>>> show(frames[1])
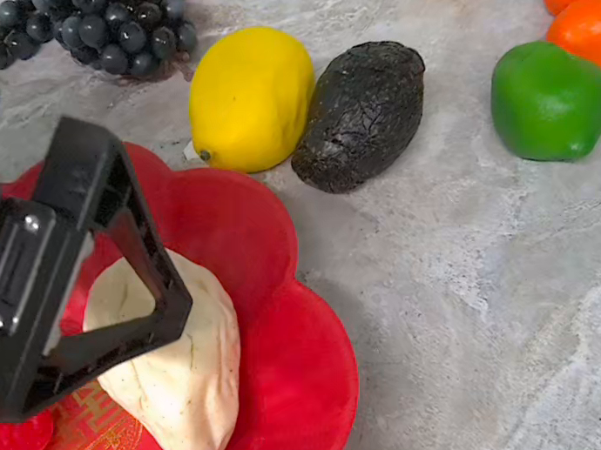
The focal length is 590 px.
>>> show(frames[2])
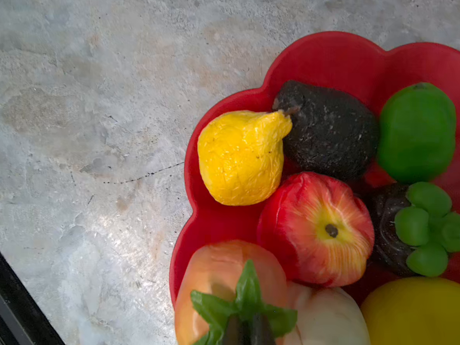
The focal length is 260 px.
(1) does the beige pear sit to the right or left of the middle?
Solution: right
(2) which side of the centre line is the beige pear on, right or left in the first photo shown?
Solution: left
